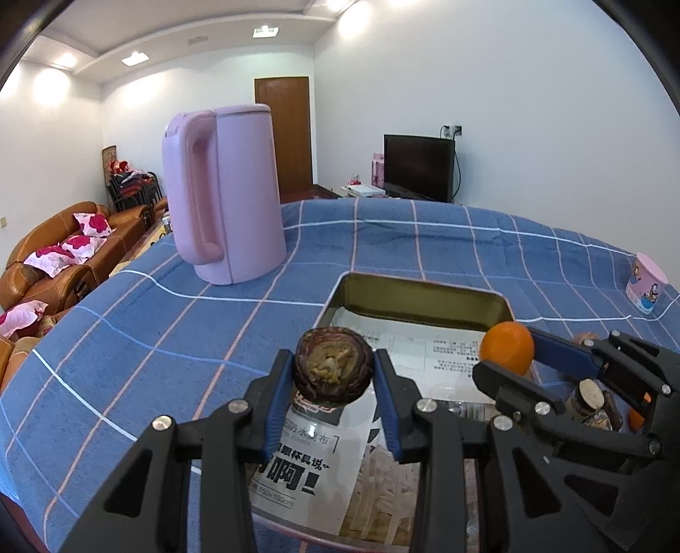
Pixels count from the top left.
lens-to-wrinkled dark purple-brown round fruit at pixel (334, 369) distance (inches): 4.0
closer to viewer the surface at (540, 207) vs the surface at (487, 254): surface at (487, 254)
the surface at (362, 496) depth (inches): 4.3
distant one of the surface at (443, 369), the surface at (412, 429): surface at (443, 369)
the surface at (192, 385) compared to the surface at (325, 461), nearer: surface at (325, 461)
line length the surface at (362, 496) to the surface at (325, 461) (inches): 1.2
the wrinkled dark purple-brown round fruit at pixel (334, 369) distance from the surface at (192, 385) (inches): 5.5
